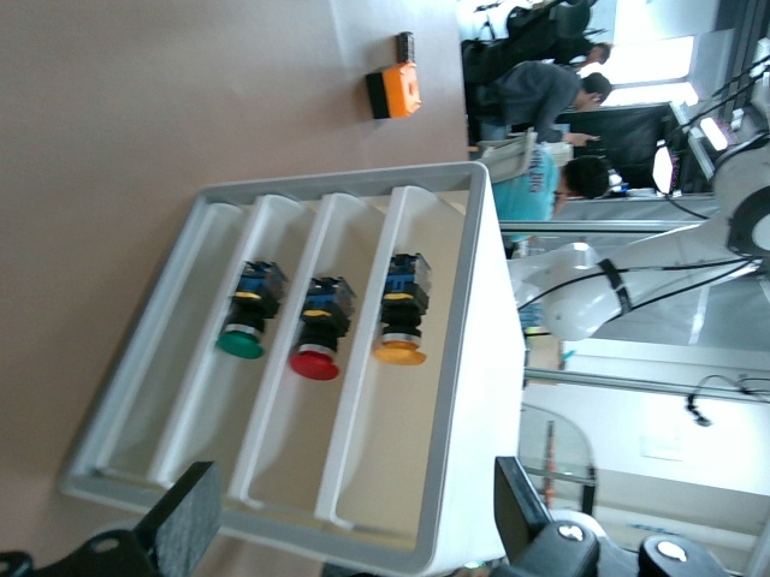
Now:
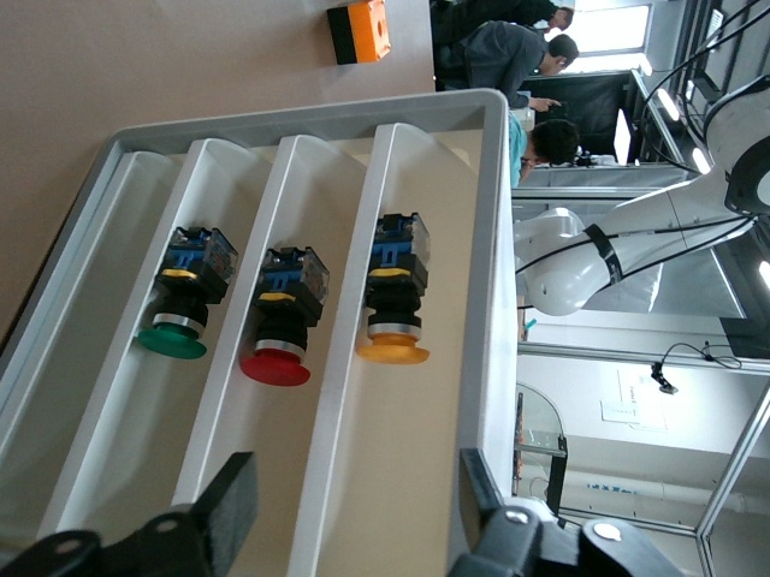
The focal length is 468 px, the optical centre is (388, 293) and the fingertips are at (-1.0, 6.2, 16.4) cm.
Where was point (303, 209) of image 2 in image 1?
[339, 248]
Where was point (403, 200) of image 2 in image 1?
[414, 241]
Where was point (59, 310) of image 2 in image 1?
[158, 321]
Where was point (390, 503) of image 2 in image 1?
[391, 463]
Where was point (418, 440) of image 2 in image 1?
[414, 419]
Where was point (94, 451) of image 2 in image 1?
[184, 422]
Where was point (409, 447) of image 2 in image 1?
[407, 424]
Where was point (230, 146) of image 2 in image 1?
[285, 200]
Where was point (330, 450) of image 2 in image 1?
[348, 427]
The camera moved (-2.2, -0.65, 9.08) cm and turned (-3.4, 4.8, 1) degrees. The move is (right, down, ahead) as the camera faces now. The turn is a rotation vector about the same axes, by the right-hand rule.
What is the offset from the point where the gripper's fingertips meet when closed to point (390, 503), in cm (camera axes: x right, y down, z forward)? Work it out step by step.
In image 1: (391, 463)
Lens distortion: small
With the camera's turn undone = (391, 463) rotated by (3.4, -4.8, -1) degrees = (355, 433)
Parallax in y = 433 - 503 = -70 px
Pixels from centre = 433 - 293 = 140 px
Depth = (focal length * move down - pixels from centre * move ahead) / parallax = (468 * (-0.65) - 140 * 9.08) / (-70) = (-304.2 - 1271.2) / (-70) = -1575.4 / (-70) = 22.5 cm
Right of the camera = (x - centre x) * depth / focal length = (390 - 388) * 22.5 / 468 = 0.1 cm
Down from the camera = (y - centre y) * depth / focal length = (503 - 293) * 22.5 / 468 = 10.1 cm
Offset = (right, down, depth) - fingertips = (0.1, 10.1, 22.5) - (-1.0, 6.2, 16.4) = (1.1, 3.9, 6.1) cm
If I closed now, would that point be between the fingertips? no
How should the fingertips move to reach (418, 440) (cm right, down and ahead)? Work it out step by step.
In image 1: (414, 419)
Lens distortion: small
With the camera's turn undone = (414, 419) rotated by (3.4, -4.8, -1) degrees = (377, 389)
Parallax in y = 389 - 440 = -51 px
Pixels from centre = 389 - 293 = 96 px
Depth = (focal length * move down - pixels from centre * move ahead) / parallax = (468 * (-0.65) - 96 * 9.08) / (-51) = (-304.2 - 871.68) / (-51) = -1175.88 / (-51) = 23.1 cm
Right of the camera = (x - centre x) * depth / focal length = (418 - 388) * 23.1 / 468 = 1.5 cm
Down from the camera = (y - centre y) * depth / focal length = (440 - 293) * 23.1 / 468 = 7.3 cm
Offset = (right, down, depth) - fingertips = (1.5, 7.3, 23.1) - (-1.0, 6.2, 16.4) = (2.5, 1.1, 6.7) cm
If I closed now, would that point be between the fingertips? no
